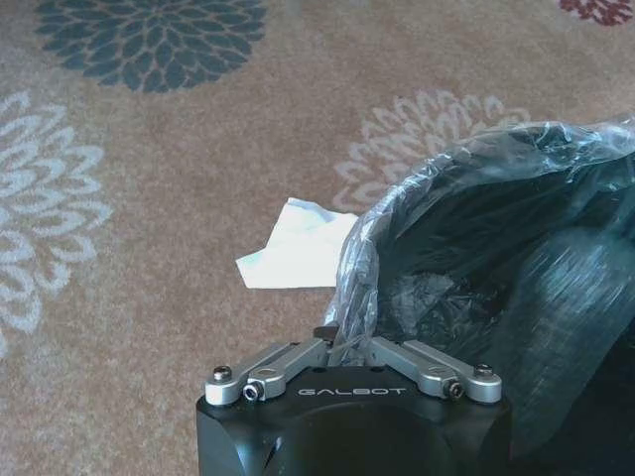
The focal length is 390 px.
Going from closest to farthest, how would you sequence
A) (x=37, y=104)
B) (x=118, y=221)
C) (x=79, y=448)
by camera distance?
(x=79, y=448), (x=118, y=221), (x=37, y=104)

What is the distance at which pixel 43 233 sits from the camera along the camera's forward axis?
0.483 m

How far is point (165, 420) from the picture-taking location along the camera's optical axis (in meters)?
0.416

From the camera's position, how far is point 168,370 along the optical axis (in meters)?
0.438

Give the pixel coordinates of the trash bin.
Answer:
(475, 247)

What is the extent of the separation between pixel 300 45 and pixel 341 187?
0.300m

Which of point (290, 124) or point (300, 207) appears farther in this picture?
point (290, 124)

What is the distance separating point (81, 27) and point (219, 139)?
32.0 cm

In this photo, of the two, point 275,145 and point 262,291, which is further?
point 275,145

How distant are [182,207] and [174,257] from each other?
72 mm

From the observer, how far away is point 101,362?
0.432m

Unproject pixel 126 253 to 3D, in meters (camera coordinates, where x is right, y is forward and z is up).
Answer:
(-0.241, 0.487, -0.012)

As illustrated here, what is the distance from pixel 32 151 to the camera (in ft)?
1.737

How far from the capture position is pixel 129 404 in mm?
418

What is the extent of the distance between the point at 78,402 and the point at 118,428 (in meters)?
0.052

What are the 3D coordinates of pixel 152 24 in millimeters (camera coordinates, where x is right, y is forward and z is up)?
(-285, 661, 375)

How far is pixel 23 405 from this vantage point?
405 mm

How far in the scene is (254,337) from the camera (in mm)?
465
